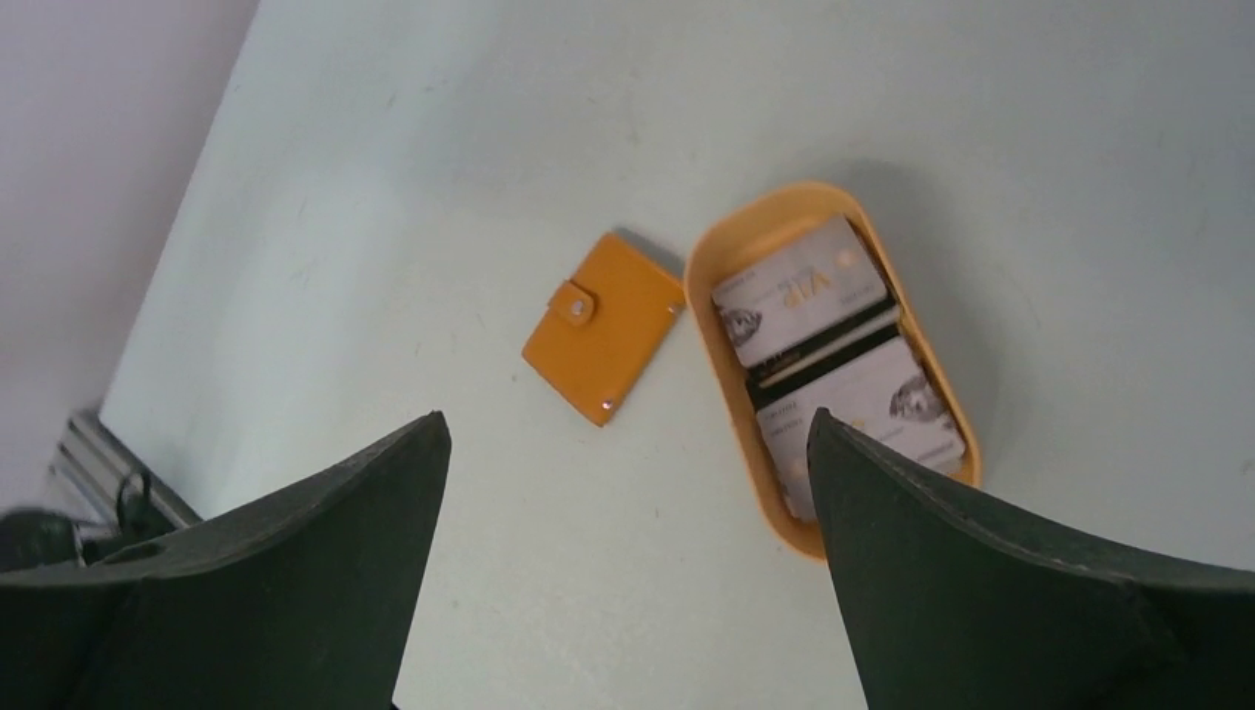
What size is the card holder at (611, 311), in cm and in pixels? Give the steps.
True size ≈ 10.2 cm
Edge pixels: (559, 392), (646, 258)
Size in pixels = √((646 − 559)² + (392 − 258)²) = 160 px
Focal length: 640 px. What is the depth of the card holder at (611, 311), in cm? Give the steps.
Distance = focal length × true size / size in pixels = 640 × 10.2 / 160 = 40.8 cm
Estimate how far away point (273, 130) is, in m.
0.683
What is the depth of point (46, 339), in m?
0.737
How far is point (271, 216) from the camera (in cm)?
65.0
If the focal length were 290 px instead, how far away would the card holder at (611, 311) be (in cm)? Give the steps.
Distance = focal length × true size / size in pixels = 290 × 10.2 / 160 = 18.5 cm
